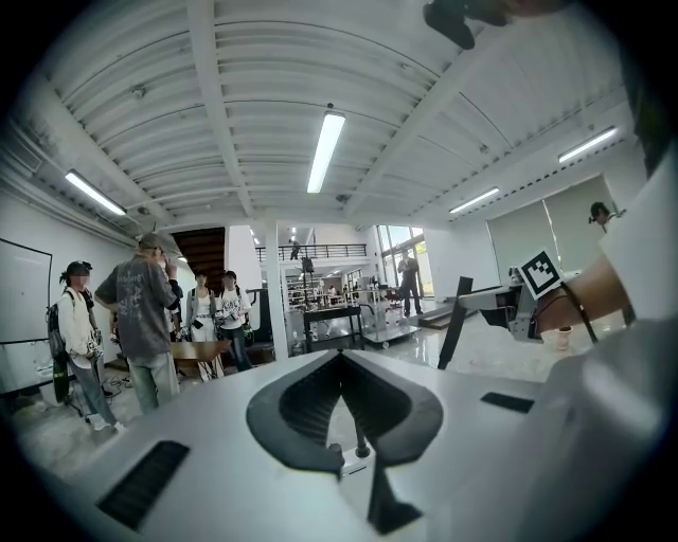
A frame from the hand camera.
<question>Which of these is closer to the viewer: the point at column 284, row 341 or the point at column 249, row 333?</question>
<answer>the point at column 249, row 333</answer>
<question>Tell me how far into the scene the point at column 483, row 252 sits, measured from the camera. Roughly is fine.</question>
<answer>12 ft</answer>
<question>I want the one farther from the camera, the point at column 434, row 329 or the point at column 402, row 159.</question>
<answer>the point at column 434, row 329</answer>
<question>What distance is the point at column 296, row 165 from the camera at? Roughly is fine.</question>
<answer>6 ft</answer>
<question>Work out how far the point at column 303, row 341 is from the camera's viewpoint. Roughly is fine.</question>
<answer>9 ft</answer>
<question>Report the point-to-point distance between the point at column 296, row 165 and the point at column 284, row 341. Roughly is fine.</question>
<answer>9 ft</answer>
